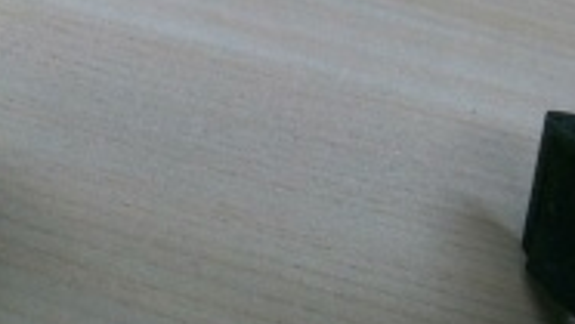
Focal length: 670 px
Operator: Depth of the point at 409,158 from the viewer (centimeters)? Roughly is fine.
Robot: 11 cm
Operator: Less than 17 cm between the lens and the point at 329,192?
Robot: Yes
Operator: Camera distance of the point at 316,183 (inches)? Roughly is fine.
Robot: 4 in
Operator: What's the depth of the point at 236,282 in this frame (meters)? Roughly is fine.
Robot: 0.10 m
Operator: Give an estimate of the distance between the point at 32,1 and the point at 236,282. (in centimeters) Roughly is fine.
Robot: 6 cm
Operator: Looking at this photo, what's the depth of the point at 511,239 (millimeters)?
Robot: 110 mm
